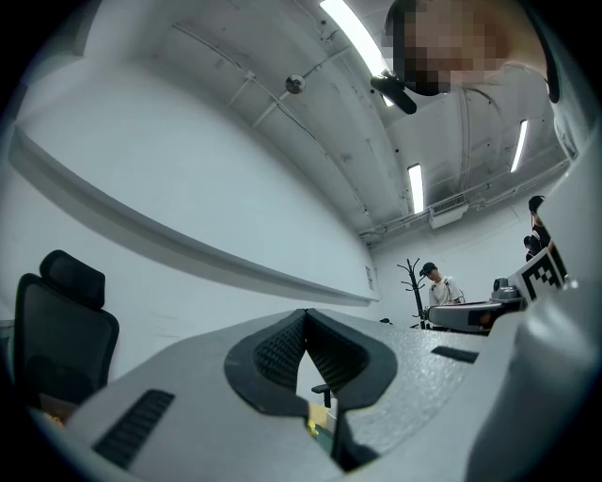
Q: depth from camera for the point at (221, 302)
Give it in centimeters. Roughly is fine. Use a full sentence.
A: Relative to the camera, the point at (221, 302) sits at a depth of 79 centimeters.
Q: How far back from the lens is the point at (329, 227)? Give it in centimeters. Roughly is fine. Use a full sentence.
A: From the viewpoint of this photo, the point at (329, 227) is 218 centimeters away.
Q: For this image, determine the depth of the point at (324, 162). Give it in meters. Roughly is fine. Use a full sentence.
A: The point at (324, 162) has a depth from the camera of 1.98 meters.
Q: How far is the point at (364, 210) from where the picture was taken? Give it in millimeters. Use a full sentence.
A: From the lens, the point at (364, 210) is about 2568 millimeters away.
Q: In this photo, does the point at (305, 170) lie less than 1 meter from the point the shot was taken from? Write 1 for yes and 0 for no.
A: 0
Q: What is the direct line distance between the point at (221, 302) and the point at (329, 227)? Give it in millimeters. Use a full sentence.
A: From the point at (221, 302) to the point at (329, 227) it is 1778 millimeters.
